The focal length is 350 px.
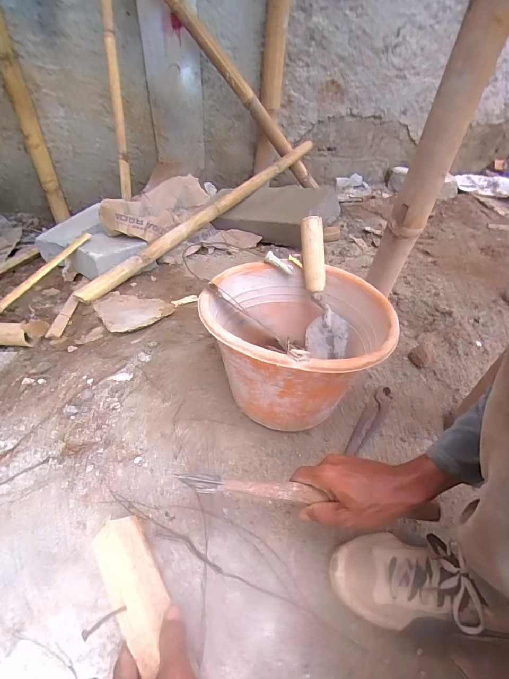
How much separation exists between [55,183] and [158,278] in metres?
1.009

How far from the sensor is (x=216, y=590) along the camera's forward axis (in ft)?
1.360

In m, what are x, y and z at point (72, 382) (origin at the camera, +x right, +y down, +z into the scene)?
(-0.362, 0.086, 0.695)

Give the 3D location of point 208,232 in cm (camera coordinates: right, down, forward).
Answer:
(-17.9, -42.0, 136.2)

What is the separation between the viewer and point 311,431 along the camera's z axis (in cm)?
58.0

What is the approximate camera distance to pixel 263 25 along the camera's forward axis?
1.381 meters

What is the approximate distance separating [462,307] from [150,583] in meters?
0.904

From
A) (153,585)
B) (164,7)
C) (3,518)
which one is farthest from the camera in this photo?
(164,7)

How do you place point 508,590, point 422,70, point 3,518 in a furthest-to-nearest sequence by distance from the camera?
point 422,70, point 3,518, point 508,590

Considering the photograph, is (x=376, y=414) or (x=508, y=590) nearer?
(x=508, y=590)

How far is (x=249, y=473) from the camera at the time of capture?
1.729ft

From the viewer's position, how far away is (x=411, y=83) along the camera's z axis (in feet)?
5.251

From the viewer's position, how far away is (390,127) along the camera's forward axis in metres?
1.767

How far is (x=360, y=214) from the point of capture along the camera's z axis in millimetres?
1685

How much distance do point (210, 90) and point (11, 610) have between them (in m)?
1.887

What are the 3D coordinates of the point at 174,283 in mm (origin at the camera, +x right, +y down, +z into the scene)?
(-254, -178, 1110)

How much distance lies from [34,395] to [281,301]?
524 millimetres

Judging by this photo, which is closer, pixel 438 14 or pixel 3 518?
pixel 3 518

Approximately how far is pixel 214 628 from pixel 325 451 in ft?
0.898

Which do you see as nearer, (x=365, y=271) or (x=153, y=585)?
(x=153, y=585)

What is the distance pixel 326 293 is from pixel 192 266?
0.660 metres

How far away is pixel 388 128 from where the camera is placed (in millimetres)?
1767

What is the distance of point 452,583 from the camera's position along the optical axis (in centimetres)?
38.1
